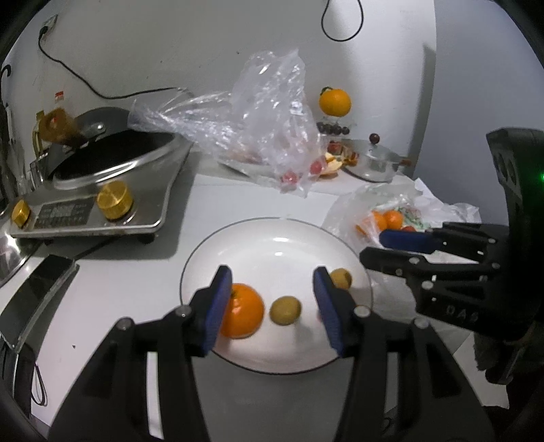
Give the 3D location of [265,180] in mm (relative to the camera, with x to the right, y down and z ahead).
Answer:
(-10, -74, 387)

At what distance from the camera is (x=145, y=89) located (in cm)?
43.5

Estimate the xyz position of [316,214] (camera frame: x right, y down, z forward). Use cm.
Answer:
(7.3, -0.9, 32.4)

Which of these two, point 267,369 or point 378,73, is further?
point 378,73

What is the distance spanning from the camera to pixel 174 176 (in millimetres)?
228

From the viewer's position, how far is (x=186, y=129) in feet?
1.112

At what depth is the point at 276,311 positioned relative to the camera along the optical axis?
0.157m

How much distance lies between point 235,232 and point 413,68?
1023 millimetres

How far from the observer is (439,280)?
82 millimetres

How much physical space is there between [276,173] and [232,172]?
4.21 inches

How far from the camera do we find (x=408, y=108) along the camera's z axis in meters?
0.687

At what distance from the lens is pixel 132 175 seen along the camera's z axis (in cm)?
22.5

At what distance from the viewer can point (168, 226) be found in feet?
0.888

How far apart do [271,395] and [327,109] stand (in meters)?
0.630

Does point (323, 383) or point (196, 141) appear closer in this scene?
point (323, 383)

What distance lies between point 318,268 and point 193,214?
23.6cm

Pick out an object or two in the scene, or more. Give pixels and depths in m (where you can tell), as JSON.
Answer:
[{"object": "phone", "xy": [37, 292]}, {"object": "white plate", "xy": [272, 245], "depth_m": 0.240}]

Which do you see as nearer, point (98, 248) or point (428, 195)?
point (98, 248)
